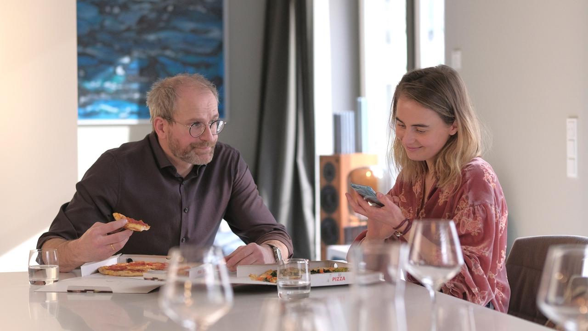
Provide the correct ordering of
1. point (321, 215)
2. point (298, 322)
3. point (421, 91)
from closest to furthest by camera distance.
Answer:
point (298, 322), point (421, 91), point (321, 215)

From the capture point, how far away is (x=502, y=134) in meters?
3.55

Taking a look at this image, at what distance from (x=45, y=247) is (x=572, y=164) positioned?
2.38 meters

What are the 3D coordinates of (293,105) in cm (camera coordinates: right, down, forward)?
(0, -54, 560)

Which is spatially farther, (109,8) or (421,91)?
(109,8)

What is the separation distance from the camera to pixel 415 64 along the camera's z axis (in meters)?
4.38

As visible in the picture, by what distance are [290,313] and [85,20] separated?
16.2 ft

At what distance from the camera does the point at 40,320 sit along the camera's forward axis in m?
1.30

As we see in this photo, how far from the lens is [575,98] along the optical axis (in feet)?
9.69

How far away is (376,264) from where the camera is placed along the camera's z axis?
0.91 metres

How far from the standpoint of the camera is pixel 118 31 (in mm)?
5648

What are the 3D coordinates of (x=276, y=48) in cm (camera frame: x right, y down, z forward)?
(-16, -107, 569)

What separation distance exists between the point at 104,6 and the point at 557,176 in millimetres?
4192

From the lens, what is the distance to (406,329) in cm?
114

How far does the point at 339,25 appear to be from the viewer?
5621 millimetres

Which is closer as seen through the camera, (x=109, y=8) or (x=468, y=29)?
(x=468, y=29)

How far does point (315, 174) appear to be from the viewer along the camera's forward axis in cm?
566

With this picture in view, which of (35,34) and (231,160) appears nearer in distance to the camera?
(231,160)

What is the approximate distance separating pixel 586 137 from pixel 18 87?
2864 millimetres

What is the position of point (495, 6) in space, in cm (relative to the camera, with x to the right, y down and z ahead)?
(117, -92, 358)

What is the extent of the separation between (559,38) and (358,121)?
2133 millimetres

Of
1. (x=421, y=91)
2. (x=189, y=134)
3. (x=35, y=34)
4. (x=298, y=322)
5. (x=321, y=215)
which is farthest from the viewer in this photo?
(x=321, y=215)

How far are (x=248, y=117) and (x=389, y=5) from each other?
1.75 m
